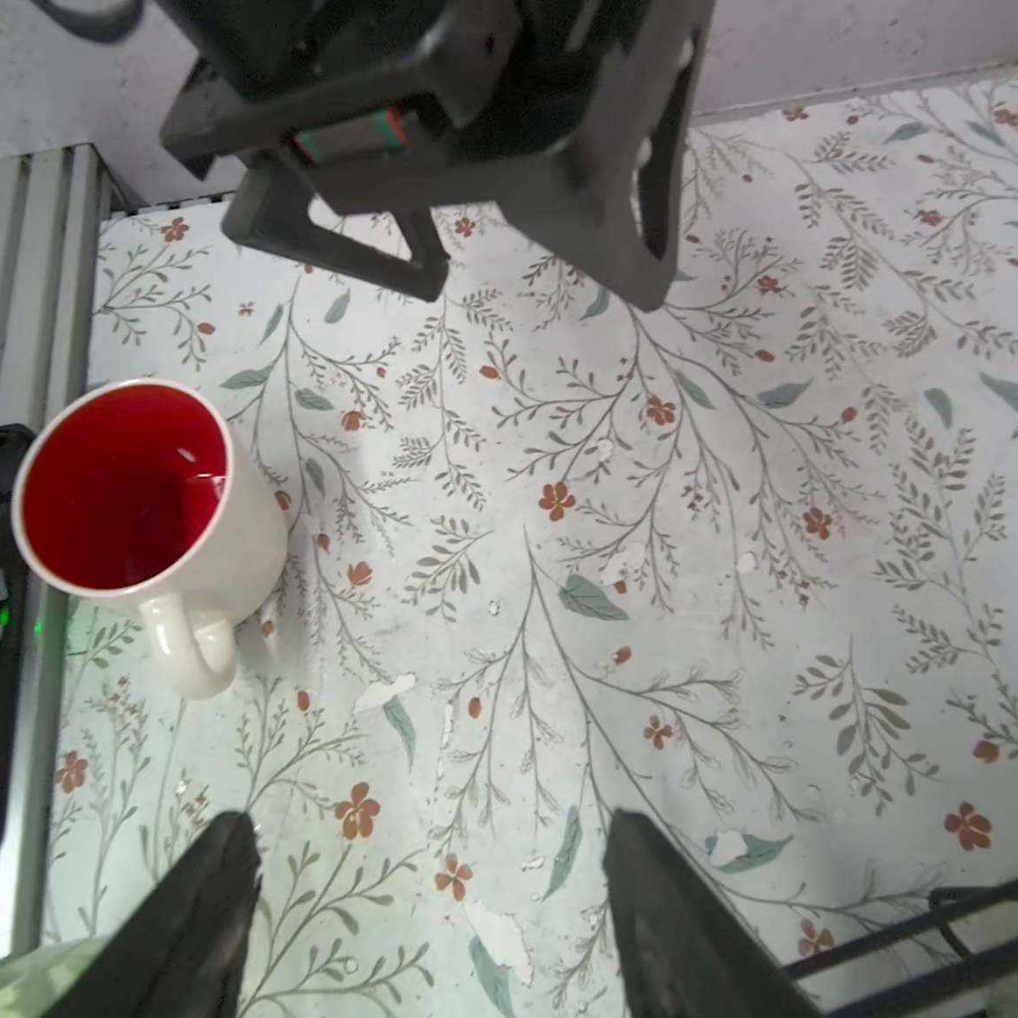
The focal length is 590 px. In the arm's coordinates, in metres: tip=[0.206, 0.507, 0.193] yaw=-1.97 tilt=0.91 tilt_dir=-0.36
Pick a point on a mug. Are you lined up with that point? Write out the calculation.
Mug: at (143, 492)
Going straight down, the gripper lands at: (446, 823)
Gap right in the image ≈ -0.141 m
Gap up in the image ≈ 0.134 m
Image right, in the arm's axes = (cos(yaw), sin(yaw)) = (cos(-1.97), sin(-1.97)) = (-0.389, -0.921)
Image up, in the arm's axes = (-sin(yaw), cos(yaw)) = (0.921, -0.389)
Move = gap right × image right + gap up × image up = -0.141 × (-0.389, -0.921) + 0.134 × (0.921, -0.389) = (0.178, 0.078) m
New position = tip + move = (0.206, 0.507) + (0.178, 0.078) = (0.384, 0.585) m
Length of the move = √(0.178² + 0.078²) = 0.194 m
Lined up (within 0.02 m)? 0.194 ≥ 0.02, so no
